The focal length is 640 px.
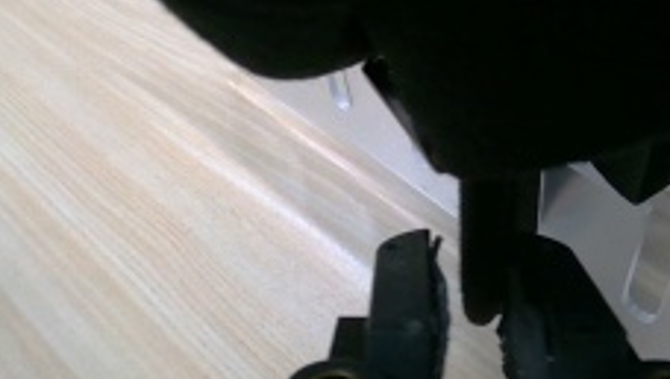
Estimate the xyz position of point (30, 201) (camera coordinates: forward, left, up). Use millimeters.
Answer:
(253, 112, -5)

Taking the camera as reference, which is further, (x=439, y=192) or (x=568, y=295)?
(x=439, y=192)

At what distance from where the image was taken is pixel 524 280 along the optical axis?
3.40 inches

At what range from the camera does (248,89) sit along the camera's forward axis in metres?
0.273

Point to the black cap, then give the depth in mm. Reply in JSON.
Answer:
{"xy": [556, 13], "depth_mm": 54}

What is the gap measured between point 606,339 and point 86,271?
0.198 meters

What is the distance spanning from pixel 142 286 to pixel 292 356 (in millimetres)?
60

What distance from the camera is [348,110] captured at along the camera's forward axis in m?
0.243

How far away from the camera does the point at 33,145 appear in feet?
0.892

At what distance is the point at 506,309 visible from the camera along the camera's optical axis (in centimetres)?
9.6

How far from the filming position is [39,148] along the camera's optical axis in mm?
270

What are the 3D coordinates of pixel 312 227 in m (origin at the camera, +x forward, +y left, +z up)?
(0.227, 0.007, -0.014)

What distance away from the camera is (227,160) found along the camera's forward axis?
0.252 m

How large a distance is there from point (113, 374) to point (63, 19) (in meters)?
0.187

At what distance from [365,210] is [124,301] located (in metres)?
0.086

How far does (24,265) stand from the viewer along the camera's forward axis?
0.772 ft

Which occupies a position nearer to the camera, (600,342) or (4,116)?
(600,342)

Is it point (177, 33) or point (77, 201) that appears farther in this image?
point (177, 33)
